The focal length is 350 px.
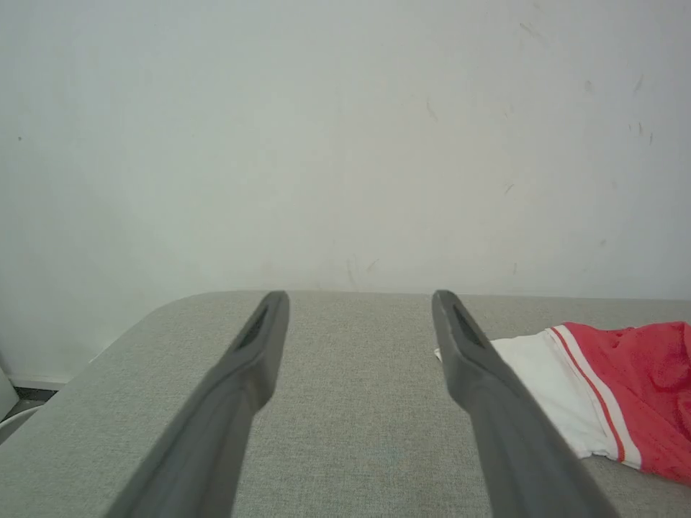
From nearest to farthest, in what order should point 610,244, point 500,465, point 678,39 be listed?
point 500,465 → point 678,39 → point 610,244

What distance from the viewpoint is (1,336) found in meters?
0.799

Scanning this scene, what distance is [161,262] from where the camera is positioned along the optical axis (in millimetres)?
647

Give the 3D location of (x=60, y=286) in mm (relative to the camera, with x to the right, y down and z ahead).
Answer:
(-543, 53, 708)

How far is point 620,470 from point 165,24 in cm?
66.3

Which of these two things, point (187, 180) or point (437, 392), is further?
point (187, 180)

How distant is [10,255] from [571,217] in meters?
0.984

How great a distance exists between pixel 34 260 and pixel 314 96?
61.7 centimetres

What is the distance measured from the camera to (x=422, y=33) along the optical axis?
1.413 ft

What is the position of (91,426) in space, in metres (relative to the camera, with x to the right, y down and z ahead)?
(-0.207, 0.136, 0.301)

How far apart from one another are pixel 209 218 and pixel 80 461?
38.9cm

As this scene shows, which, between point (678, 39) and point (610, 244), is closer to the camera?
point (678, 39)

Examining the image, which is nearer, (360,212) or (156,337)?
(156,337)

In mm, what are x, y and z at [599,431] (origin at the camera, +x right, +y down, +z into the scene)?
(168, 115, 223)

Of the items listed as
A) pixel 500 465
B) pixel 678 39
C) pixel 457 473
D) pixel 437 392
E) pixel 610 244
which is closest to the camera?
pixel 500 465

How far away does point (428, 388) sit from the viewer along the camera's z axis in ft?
0.956

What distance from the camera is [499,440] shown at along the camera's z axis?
62 mm

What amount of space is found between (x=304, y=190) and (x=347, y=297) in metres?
0.188

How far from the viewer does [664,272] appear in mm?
515

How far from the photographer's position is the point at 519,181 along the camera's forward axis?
49.0cm

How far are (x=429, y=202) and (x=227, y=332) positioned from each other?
326mm

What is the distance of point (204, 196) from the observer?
576mm

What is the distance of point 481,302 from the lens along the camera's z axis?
430 mm
